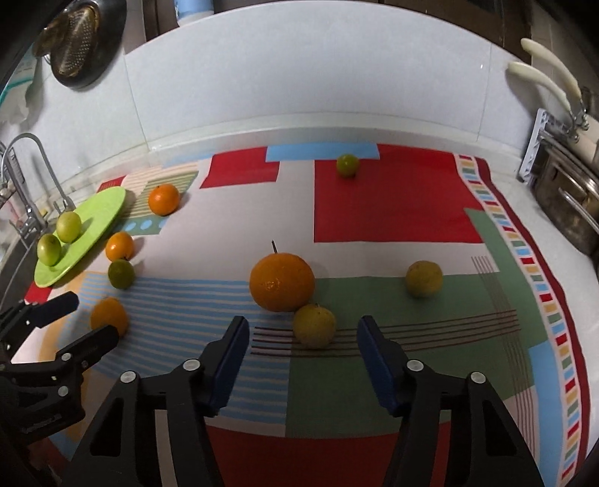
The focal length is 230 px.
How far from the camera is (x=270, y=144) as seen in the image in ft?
1.017

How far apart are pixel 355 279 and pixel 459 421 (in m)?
0.125

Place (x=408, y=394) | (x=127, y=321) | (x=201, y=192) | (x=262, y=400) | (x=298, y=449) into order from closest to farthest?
(x=408, y=394) < (x=298, y=449) < (x=262, y=400) < (x=127, y=321) < (x=201, y=192)

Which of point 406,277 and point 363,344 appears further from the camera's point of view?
point 406,277

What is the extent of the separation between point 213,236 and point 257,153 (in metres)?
0.159

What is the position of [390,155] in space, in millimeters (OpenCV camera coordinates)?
(121, -141, 278)

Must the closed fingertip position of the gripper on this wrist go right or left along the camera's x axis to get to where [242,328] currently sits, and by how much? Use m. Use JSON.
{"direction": "left", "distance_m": 0.029}

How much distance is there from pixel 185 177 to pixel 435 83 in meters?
0.401

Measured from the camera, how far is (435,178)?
0.253 m

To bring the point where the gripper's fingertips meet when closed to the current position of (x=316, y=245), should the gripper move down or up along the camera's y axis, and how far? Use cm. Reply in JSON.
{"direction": "up", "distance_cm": 4.7}

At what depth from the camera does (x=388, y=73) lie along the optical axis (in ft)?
0.755

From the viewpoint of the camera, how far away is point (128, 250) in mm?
188

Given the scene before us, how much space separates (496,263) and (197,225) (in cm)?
30.4

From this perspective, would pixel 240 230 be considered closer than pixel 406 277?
No

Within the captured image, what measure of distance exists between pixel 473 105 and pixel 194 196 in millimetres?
447

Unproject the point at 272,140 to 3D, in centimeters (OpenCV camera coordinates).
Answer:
(-4.5, -17.3, 30.6)

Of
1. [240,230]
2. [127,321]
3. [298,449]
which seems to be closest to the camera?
[298,449]

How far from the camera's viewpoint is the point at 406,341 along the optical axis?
131 mm

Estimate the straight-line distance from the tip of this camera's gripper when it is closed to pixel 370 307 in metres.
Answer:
0.050

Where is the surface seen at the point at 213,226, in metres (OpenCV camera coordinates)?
(-0.089, -0.032, 0.218)

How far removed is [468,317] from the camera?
13.5cm

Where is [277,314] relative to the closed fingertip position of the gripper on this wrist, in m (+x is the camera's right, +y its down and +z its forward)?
(-0.018, 0.001, 0.022)

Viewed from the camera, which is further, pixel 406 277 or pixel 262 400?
pixel 406 277

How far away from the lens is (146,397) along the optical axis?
0.182 ft

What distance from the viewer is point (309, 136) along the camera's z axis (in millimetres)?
300

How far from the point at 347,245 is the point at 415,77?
280 millimetres

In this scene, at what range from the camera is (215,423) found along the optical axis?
10.2 centimetres
